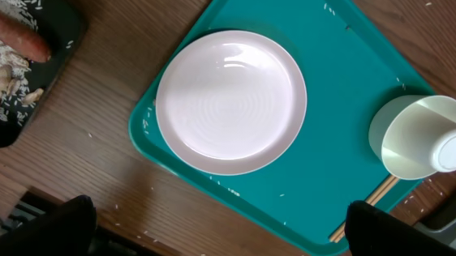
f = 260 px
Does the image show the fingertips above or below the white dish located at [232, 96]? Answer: below
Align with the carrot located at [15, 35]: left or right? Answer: left
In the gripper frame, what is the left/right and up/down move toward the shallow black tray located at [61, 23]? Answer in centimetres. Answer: left by 17.4 centimetres, up by 4.0 centimetres
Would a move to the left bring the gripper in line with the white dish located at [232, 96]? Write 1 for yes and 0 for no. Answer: 0
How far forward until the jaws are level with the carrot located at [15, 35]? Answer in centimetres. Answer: 19.7 centimetres
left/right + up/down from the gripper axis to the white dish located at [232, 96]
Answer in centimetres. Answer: right by 1.3 centimetres, down by 5.1 centimetres
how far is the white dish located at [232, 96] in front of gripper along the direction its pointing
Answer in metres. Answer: 0.244 metres
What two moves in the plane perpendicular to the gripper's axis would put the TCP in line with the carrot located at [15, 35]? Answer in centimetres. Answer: left by 20.5 centimetres, up by 3.2 centimetres
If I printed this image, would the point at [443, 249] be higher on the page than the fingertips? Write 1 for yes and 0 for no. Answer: 0
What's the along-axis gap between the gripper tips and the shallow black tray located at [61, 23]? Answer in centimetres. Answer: 22.8 centimetres
